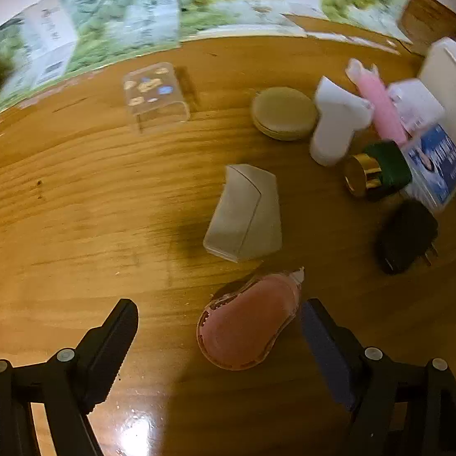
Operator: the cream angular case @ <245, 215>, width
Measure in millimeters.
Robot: around 41 mm
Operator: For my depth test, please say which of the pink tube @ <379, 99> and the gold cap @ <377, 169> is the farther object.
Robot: the pink tube
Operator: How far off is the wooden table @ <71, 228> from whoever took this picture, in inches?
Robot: around 7.2 in
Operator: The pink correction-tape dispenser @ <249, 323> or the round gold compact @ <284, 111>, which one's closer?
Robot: the pink correction-tape dispenser
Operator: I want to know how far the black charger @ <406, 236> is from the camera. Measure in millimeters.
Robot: around 145 mm
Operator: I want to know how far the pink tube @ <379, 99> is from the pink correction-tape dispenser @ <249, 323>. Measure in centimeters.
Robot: around 22.2 cm
